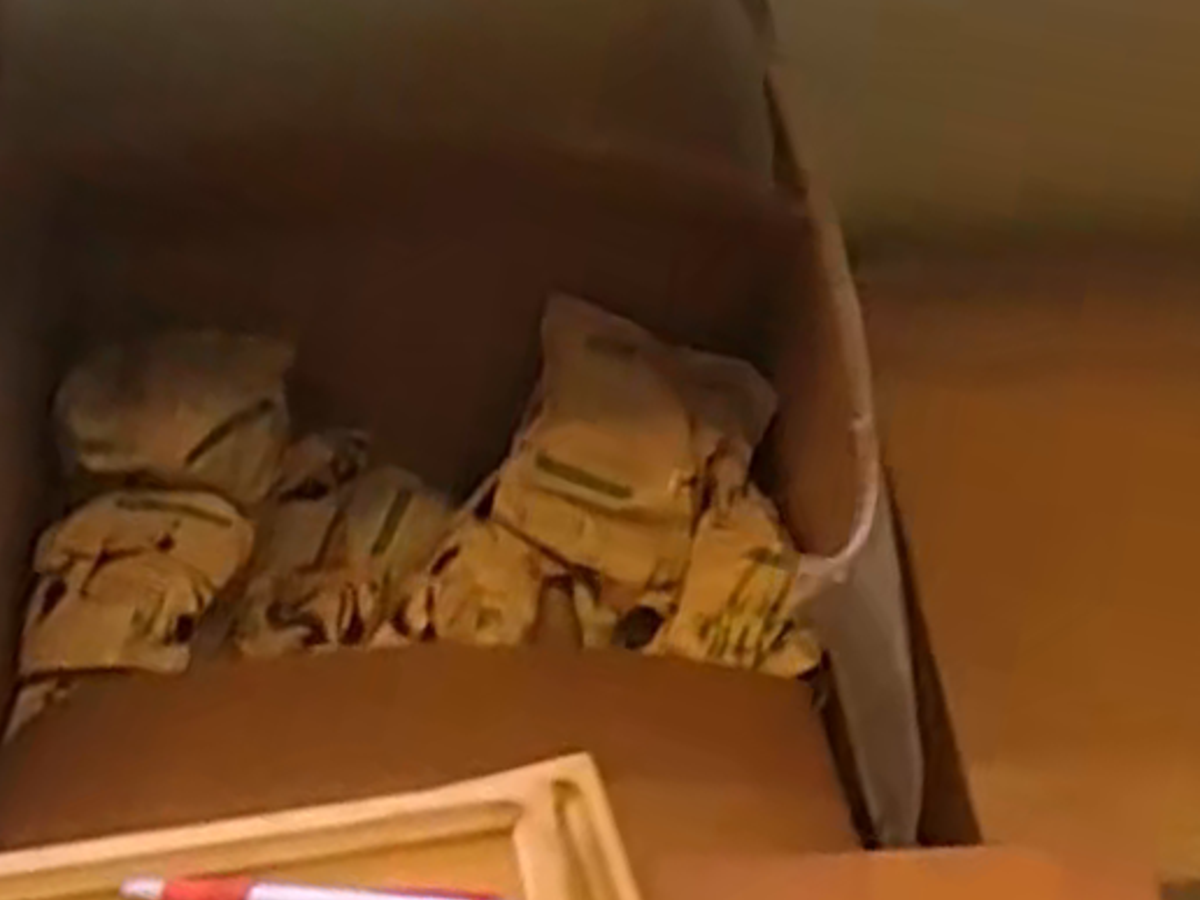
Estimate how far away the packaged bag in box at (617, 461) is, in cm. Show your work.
Edges: (666, 340), (579, 570)
Actual size ~ 15.9 cm
Size in pixels = sqrt((666 - 579)**2 + (570 - 340)**2) = 246 px
Focal length ~ 1630 px
Distance from the camera = focal length * actual size / size in pixels = 1630 * 15.9 / 246 = 105.4 cm
